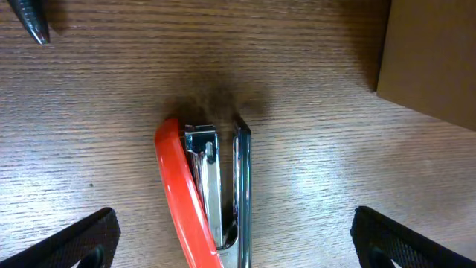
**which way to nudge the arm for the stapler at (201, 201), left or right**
From what I can see, left.

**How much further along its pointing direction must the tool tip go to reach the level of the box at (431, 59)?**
2.6 cm forward.

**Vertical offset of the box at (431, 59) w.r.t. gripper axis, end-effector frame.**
Nudge it 5.7 cm up.

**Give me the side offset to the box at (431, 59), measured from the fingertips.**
Looks like 7.6 cm right.

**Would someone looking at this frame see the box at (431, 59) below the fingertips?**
No.

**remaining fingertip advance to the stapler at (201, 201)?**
It's 1.7 cm.

